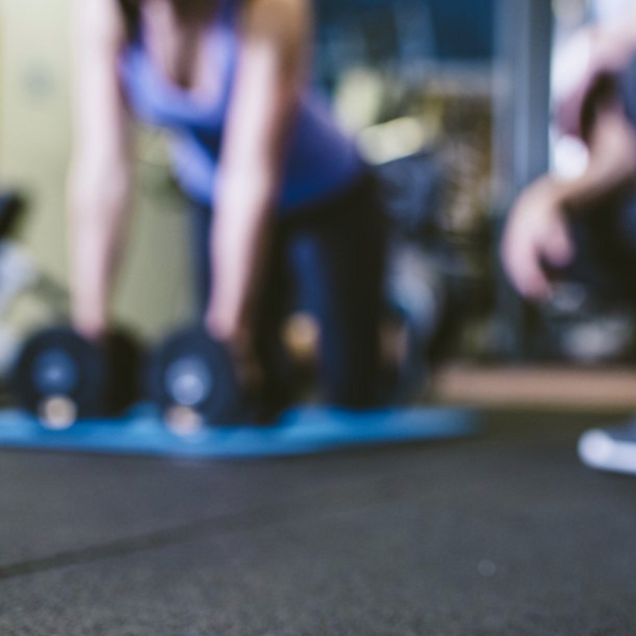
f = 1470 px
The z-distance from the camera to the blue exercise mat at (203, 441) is 2.90m.
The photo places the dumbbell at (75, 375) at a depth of 3.13m.
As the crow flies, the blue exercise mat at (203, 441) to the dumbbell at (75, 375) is 0.40m.
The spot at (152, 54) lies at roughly 3.08m from the camera.
